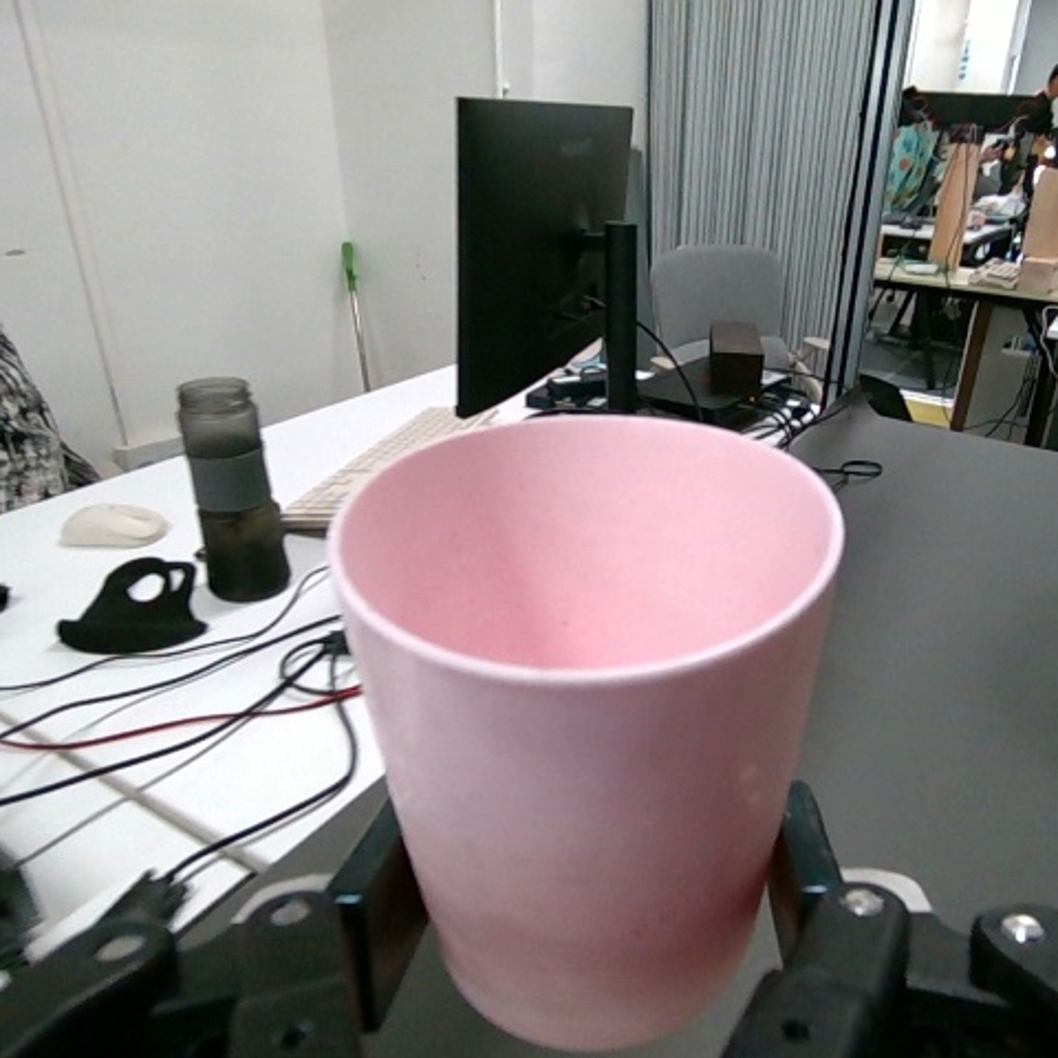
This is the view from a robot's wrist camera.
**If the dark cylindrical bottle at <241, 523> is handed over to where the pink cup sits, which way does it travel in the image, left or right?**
right

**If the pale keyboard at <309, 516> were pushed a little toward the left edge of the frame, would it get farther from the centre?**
yes

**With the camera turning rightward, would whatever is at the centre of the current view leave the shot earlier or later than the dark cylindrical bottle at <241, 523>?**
later

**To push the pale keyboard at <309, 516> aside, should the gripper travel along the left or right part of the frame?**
left

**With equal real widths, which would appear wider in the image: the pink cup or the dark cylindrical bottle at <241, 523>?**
the pink cup

